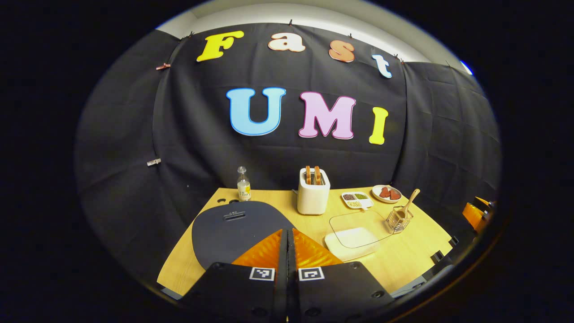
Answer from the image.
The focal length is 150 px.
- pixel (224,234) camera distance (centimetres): 24.3
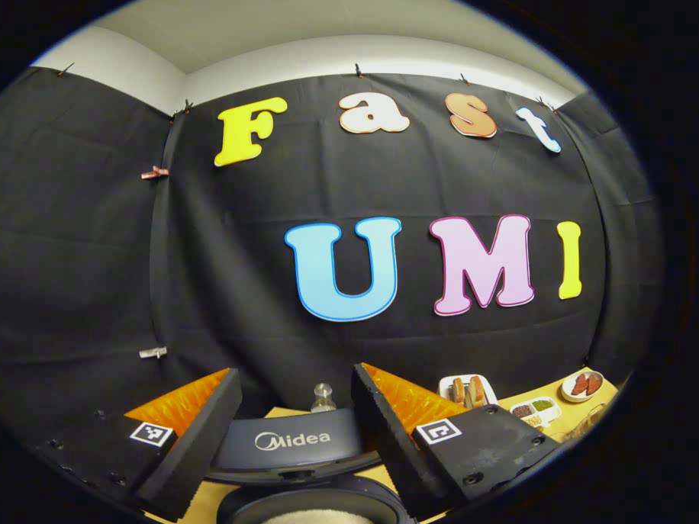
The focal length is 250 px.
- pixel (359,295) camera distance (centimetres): 65.3
